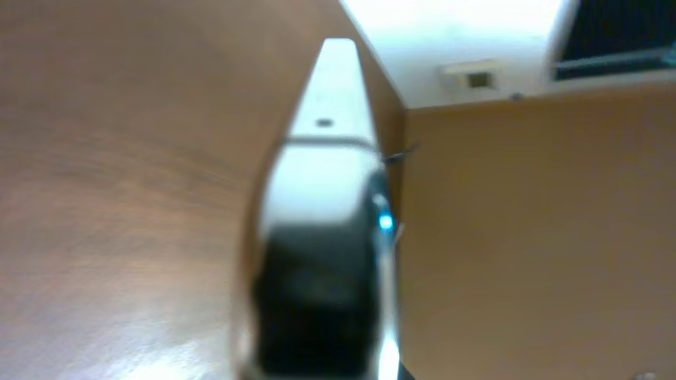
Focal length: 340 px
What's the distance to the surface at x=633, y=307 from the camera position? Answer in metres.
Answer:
0.77 m.
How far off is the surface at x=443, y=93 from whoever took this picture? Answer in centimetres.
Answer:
98 cm.
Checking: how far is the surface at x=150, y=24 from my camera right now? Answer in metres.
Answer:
0.29 m.
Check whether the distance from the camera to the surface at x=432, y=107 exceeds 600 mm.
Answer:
Yes.
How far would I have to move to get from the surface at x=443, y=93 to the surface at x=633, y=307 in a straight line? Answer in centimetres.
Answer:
69 cm.
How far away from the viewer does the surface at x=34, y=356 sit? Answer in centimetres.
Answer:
22 cm.
